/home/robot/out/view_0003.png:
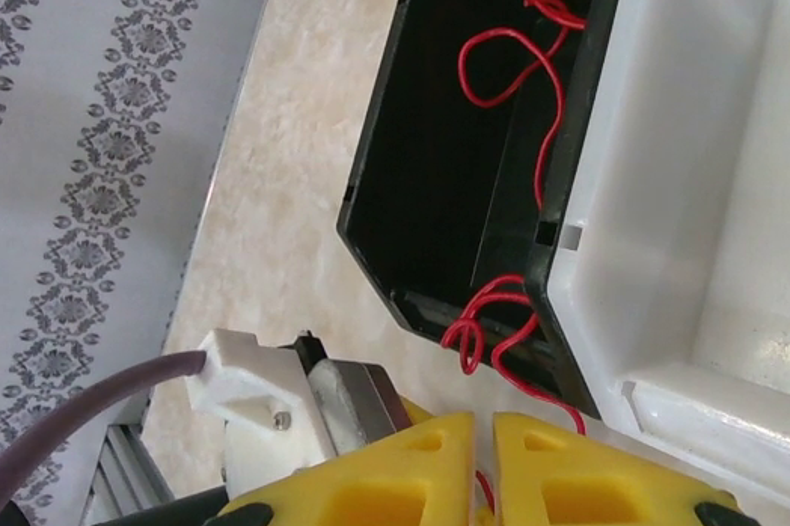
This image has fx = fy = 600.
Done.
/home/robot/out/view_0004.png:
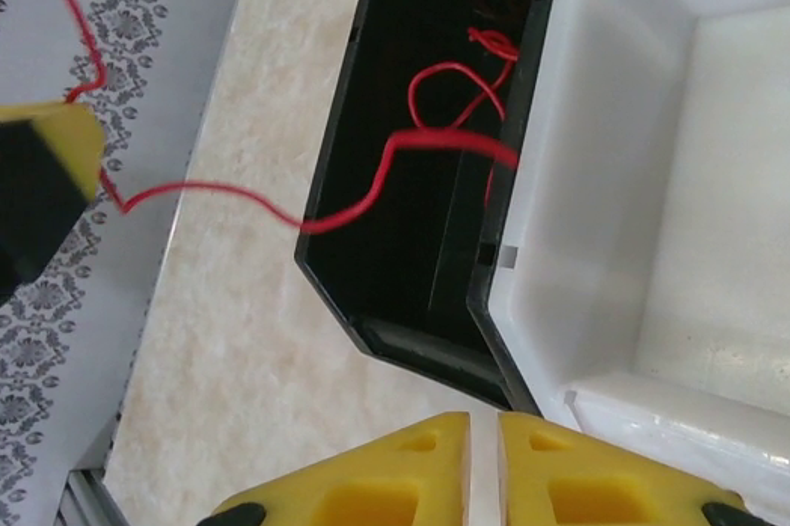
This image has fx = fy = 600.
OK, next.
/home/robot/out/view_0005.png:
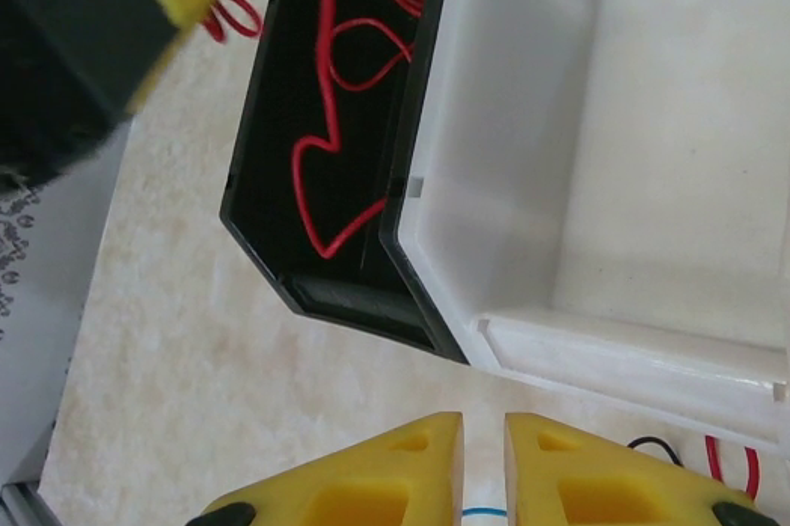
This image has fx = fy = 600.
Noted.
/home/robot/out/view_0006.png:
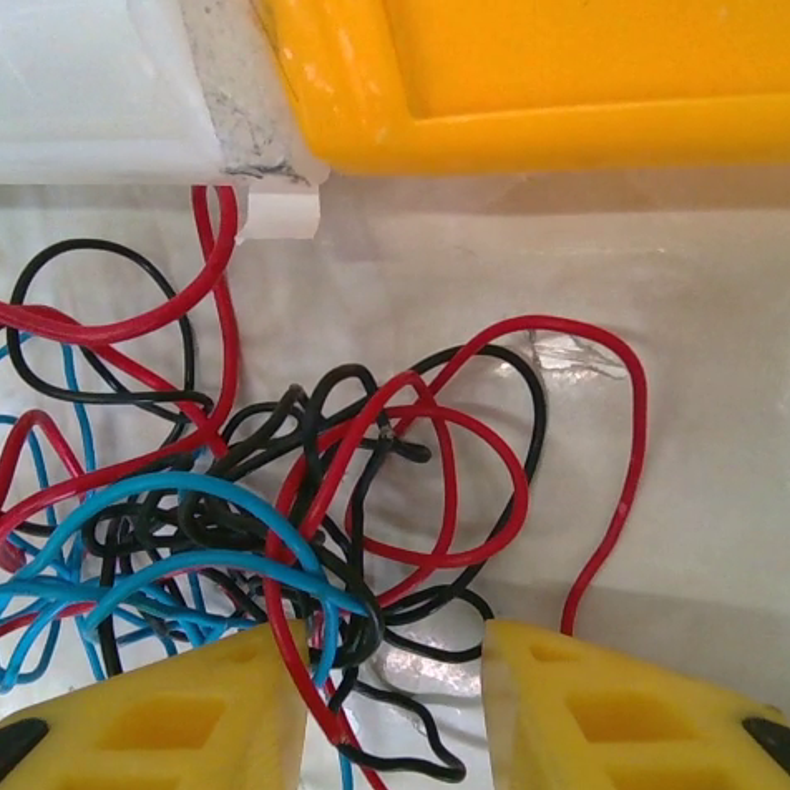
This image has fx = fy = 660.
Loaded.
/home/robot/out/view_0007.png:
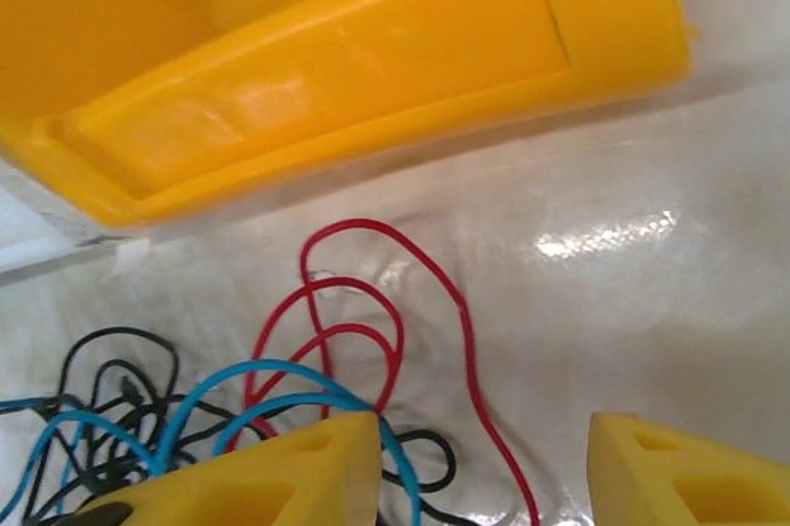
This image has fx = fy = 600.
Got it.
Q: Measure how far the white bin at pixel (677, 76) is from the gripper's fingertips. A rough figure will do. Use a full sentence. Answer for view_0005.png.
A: The white bin at pixel (677, 76) sits 17 cm from the gripper's fingertips.
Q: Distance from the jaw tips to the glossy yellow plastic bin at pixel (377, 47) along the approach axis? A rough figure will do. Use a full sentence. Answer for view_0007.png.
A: The axial distance from the jaws to the glossy yellow plastic bin at pixel (377, 47) is 2 cm.
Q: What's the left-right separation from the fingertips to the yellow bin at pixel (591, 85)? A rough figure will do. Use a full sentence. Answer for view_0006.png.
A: The left/right gap between the gripper fingers and the yellow bin at pixel (591, 85) measures 2 cm to the right.
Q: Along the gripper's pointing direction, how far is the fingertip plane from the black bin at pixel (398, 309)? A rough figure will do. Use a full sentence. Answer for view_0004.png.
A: Counting only the direction the gripper points, the black bin at pixel (398, 309) is ahead of the jaw tips by 18 cm.
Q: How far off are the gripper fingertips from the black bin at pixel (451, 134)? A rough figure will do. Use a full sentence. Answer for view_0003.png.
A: The gap from the gripper tips to the black bin at pixel (451, 134) is around 20 cm.
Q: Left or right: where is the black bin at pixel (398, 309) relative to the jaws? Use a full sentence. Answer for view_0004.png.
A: Horizontally, the black bin at pixel (398, 309) is offset from the gripper to the left.
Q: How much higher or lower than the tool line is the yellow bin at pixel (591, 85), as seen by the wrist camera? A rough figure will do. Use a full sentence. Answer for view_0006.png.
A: Looking through the wrist camera, the vertical separation between the gripper's forward line and the yellow bin at pixel (591, 85) is 7 cm up.
